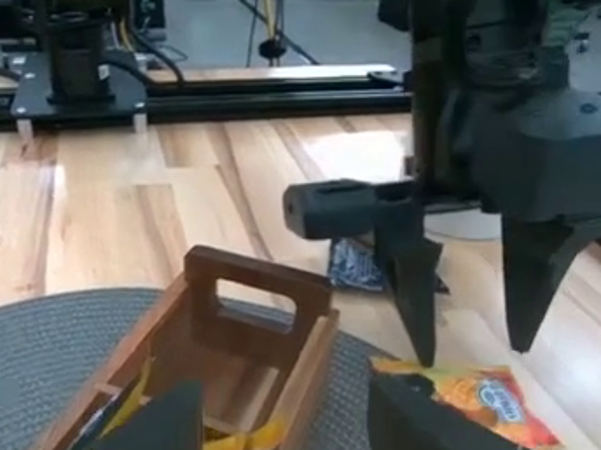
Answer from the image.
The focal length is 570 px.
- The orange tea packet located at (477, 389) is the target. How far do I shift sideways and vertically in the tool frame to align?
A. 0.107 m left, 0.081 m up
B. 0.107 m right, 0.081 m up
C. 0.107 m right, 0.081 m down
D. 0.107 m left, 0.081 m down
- C
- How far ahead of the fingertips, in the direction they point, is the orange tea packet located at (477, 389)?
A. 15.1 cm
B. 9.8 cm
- A
